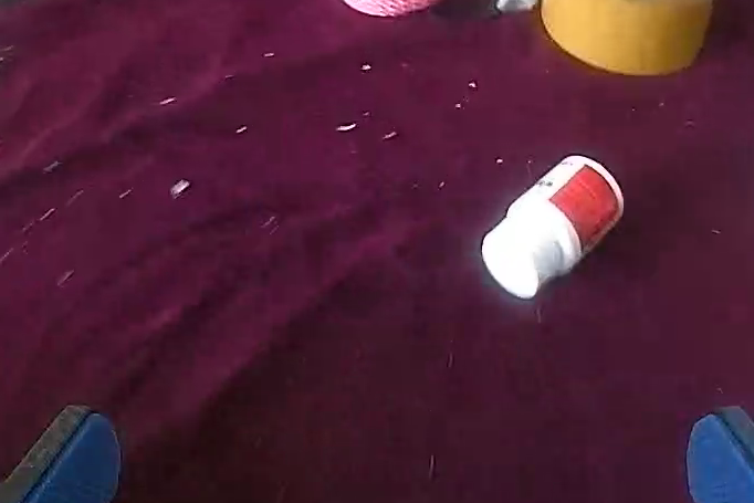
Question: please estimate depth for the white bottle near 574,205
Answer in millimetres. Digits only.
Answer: 251

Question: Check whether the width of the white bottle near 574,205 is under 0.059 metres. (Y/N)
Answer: Y.

